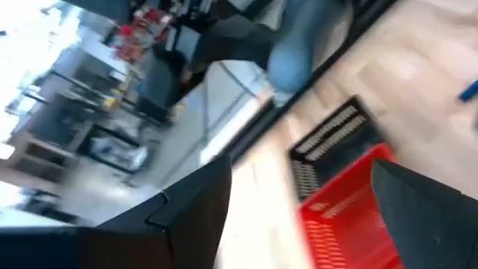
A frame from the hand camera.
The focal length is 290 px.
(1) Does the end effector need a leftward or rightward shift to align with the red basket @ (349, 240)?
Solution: I'd say right.
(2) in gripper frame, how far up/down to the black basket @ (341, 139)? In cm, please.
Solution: It's 14.3 cm down.
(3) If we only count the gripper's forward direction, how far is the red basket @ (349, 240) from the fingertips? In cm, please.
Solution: The red basket @ (349, 240) is 20.7 cm ahead.
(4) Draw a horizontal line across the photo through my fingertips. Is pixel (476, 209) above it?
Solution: No.
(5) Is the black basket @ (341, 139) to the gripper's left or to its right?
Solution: The black basket @ (341, 139)? right.
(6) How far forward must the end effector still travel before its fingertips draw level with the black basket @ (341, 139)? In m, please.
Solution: That'd be 0.346 m.
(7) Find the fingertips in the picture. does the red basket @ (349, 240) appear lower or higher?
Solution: In the picture, the red basket @ (349, 240) appears lower than the fingertips.
